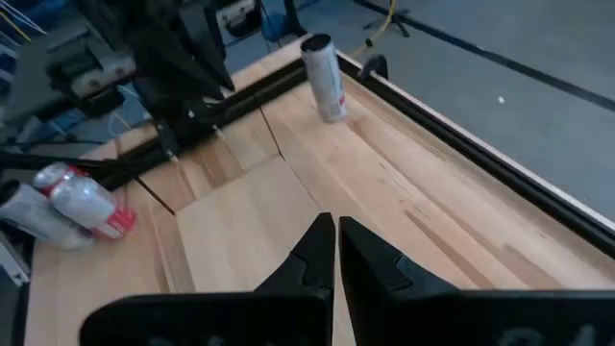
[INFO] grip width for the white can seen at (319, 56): 0.05 meters.
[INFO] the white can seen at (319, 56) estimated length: 0.16 meters.
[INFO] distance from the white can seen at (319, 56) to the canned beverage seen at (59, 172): 0.47 meters.
